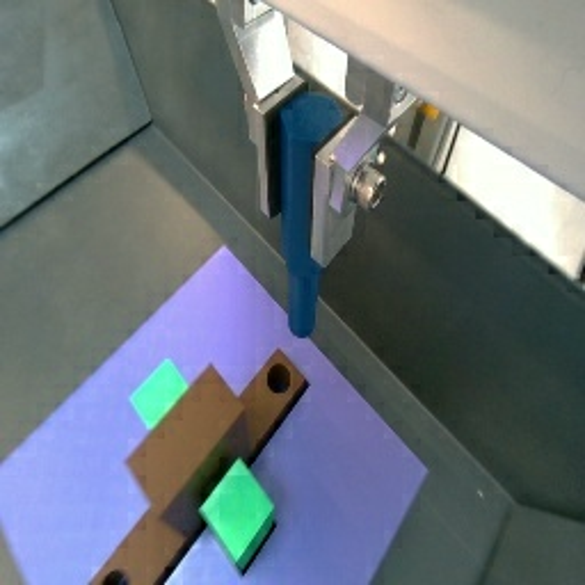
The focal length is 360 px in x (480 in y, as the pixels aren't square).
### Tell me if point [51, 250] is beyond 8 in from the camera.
yep

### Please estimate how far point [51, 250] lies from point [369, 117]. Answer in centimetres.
I'd say 41.2 cm.

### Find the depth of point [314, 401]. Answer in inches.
It's 11.3 in away.

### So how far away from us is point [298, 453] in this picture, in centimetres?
About 26.9 cm.

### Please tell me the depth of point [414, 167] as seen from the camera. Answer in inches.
10.9 in, roughly.

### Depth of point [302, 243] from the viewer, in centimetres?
Around 15.6 cm.

